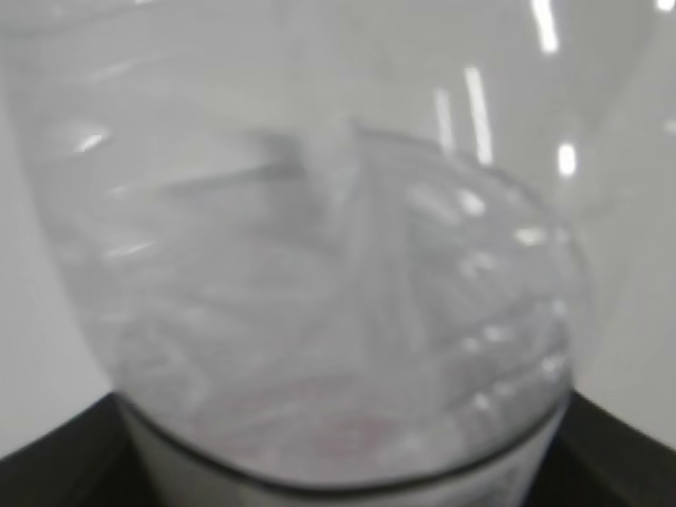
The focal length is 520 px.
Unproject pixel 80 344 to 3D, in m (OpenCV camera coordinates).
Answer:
(-0.116, 0.049, 0.233)

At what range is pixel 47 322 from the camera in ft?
0.750

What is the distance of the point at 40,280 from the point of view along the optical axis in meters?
0.231

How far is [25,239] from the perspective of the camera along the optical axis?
231 mm

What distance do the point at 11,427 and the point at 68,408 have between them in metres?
0.026

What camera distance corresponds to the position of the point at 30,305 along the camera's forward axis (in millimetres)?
225

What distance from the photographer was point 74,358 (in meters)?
0.233

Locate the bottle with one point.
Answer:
[338,265]

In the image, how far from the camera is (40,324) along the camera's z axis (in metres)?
0.227

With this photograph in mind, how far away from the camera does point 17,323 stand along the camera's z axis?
220 millimetres

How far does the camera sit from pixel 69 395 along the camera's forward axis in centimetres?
23.2

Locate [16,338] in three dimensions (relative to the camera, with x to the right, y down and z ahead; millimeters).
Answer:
(-136, 43, 219)
